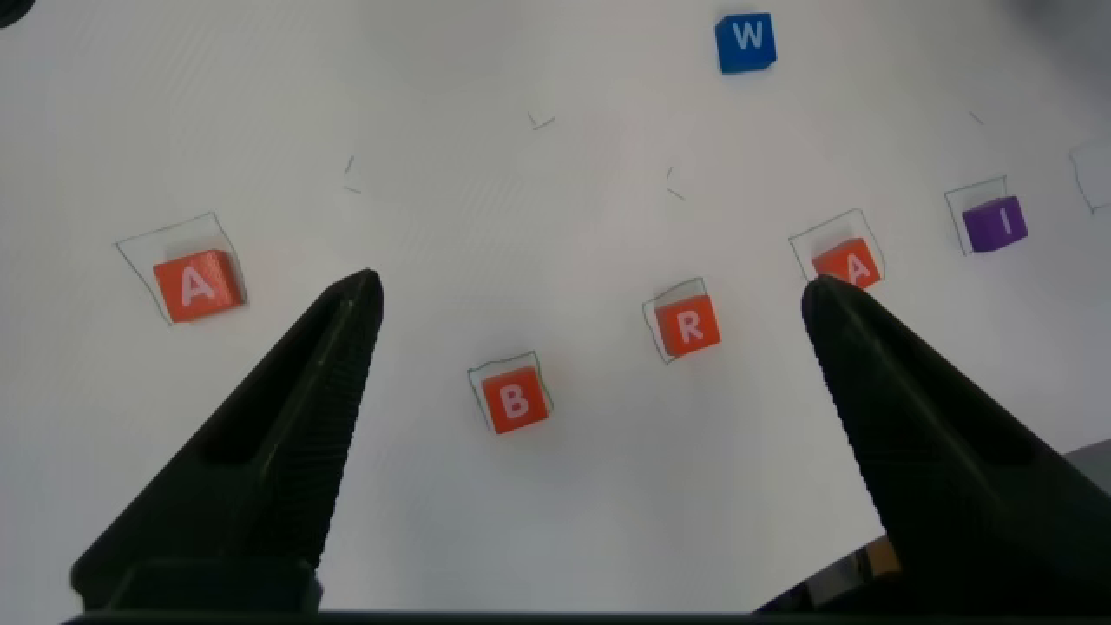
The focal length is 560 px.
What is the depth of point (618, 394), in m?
0.331
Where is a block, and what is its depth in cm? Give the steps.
Pixel: (195, 278)
Opposite edges: (189, 255), (207, 315)
Span in the image = √((207 − 189)² + (315 − 255)²) = 63 px
Physical span ≈ 3.1 cm
Distance = focal length × physical span / span in the image = 560 × 3.1 / 63 = 27.6 cm
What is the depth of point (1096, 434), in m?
0.400
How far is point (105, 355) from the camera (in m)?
0.281
